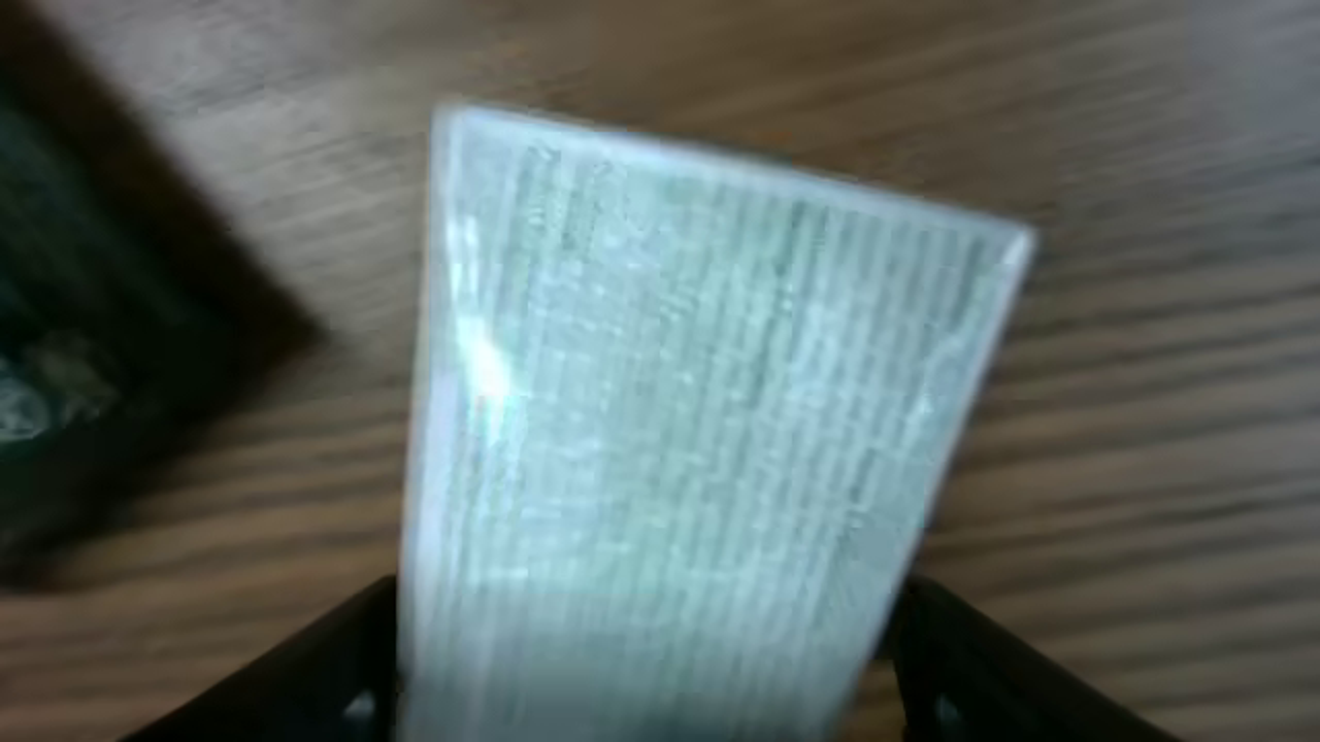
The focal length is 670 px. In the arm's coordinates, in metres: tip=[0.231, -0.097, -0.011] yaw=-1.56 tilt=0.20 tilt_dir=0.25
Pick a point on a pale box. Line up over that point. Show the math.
Pale box: at (681, 454)
Where the gripper would land: (655, 609)
Gap right in the image ≈ 0.003 m
Gap up in the image ≈ 0.029 m
Image right, in the arm's axes = (cos(yaw), sin(yaw)) = (cos(-1.56), sin(-1.56)) = (0.011, -1.000)
Image up, in the arm's axes = (-sin(yaw), cos(yaw)) = (1.000, 0.011)
Move = gap right × image right + gap up × image up = 0.003 × (0.011, -1.000) + 0.029 × (1.000, 0.011) = (0.029, -0.003) m
Goal = tip + move = (0.231, -0.097) + (0.029, -0.003) = (0.260, -0.100) m
Distance to move = √(0.029² + (-0.003)²) = 0.029 m
Already lined up (within 0.02 m)? 0.029 ≥ 0.02, so no
